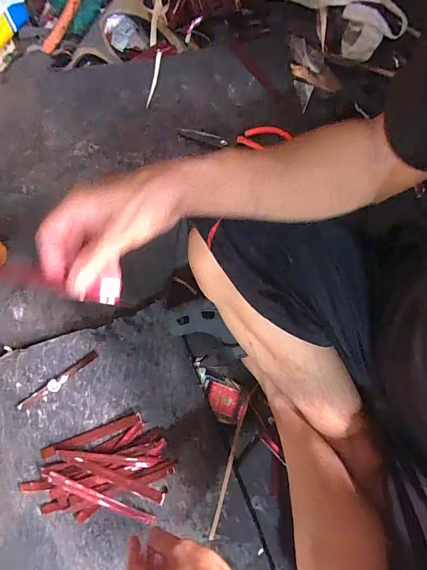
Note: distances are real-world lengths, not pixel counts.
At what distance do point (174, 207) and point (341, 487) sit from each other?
38.3 cm

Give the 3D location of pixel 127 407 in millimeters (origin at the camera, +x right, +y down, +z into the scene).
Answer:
(-125, 177, 520)

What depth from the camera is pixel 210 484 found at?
1.630 ft

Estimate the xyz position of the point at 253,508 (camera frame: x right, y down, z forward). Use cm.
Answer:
(5.6, 30.9, 49.8)

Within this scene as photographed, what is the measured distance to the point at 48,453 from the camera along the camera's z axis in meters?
0.492

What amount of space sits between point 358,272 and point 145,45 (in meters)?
0.619

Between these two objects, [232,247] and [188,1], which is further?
[188,1]

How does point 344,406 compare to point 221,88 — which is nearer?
point 344,406

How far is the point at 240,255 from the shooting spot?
1.305 ft

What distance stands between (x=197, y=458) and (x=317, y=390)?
195mm

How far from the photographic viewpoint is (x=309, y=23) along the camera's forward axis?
0.689 metres

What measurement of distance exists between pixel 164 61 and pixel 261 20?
23.2 centimetres

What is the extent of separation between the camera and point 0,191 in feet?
2.017

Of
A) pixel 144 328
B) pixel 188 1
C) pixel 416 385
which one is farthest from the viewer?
pixel 188 1

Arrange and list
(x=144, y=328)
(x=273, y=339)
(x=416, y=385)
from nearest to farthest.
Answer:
(x=416, y=385), (x=273, y=339), (x=144, y=328)

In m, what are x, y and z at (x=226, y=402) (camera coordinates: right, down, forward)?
(0.020, 0.179, 0.547)

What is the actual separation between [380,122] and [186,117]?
1.363 ft

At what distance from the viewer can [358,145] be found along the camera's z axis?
1.133 ft

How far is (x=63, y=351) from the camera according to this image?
536 mm

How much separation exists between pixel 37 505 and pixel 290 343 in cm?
39.9

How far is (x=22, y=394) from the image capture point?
514mm

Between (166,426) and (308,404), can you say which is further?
(166,426)

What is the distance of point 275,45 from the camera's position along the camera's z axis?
0.687 metres
